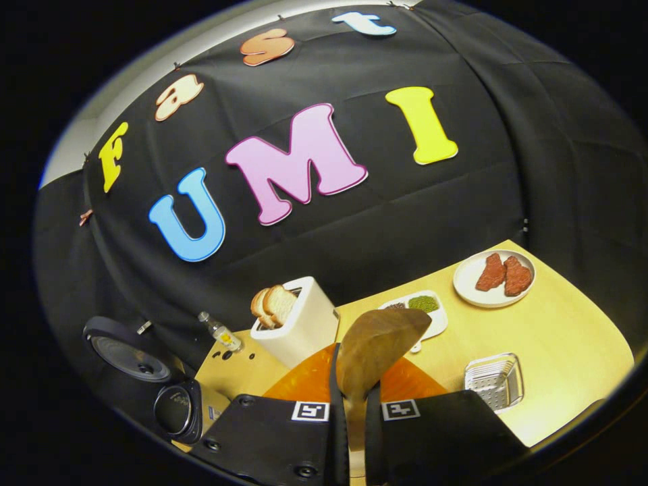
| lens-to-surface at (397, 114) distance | 53.4 cm. |
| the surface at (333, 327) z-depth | 50.0 cm. |
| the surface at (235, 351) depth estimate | 60.3 cm. |
